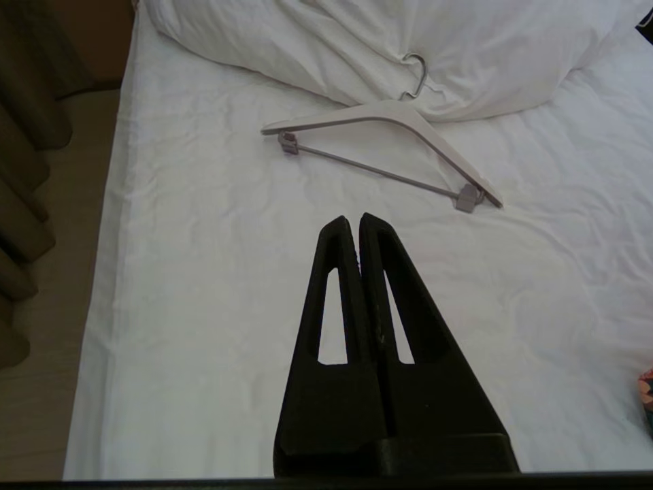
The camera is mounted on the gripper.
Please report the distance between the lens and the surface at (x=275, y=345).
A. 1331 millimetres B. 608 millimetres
B
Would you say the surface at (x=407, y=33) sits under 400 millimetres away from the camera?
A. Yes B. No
B
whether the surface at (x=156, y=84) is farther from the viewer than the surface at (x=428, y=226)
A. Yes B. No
A
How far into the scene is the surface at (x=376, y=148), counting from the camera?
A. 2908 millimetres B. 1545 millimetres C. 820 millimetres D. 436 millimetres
C
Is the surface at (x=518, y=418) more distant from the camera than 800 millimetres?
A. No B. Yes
A
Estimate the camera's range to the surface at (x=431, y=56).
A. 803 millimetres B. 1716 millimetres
A
